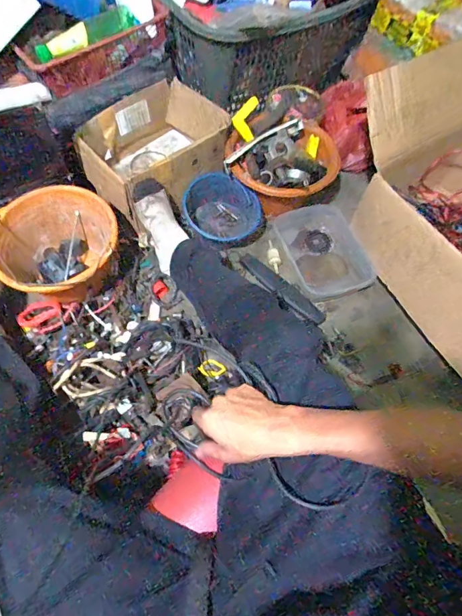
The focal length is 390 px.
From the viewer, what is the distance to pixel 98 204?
0.838m

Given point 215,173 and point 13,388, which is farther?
point 215,173

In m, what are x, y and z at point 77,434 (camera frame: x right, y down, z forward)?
(-0.264, 0.218, 0.659)

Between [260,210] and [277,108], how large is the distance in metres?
0.269

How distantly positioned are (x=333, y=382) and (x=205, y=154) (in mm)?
601

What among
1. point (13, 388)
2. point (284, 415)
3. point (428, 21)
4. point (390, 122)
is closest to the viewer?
point (284, 415)

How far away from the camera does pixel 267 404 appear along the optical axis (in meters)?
0.465

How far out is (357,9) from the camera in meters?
0.991

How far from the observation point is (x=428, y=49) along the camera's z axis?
0.938m

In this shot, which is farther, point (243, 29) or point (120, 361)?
point (243, 29)

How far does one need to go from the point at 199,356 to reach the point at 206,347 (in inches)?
1.07

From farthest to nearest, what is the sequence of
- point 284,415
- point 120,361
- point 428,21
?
1. point 428,21
2. point 120,361
3. point 284,415

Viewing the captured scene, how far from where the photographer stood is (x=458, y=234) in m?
0.910

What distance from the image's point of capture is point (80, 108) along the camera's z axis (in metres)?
0.857

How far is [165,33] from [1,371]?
813mm

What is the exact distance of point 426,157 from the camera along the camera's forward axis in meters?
1.098

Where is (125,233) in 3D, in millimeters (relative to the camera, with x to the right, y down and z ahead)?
(-251, -175, 923)

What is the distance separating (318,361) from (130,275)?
46.9 cm

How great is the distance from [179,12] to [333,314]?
0.751 meters

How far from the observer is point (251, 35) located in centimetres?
89.5

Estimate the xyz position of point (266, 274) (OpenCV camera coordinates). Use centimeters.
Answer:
(8.3, -7.7, 94.4)

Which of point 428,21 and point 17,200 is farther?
point 428,21

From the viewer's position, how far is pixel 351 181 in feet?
3.642
